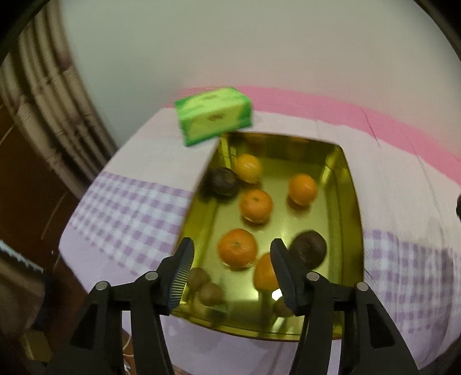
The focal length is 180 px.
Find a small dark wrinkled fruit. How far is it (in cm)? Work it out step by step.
Position in the image: (224, 183)
Edge pixels: (224, 167), (224, 196)
Apparent span = 196 - 167 = 29 px
True span ≈ 3.7 cm
Depth = focal length × true span / apparent span = 180 × 3.7 / 29 = 23.0 cm
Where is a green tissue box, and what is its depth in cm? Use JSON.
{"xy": [205, 115], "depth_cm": 27.2}
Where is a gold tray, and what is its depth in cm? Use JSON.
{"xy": [245, 314], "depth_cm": 14.9}
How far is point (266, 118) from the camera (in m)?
0.338
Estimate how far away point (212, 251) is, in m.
0.193
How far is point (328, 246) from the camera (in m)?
0.178
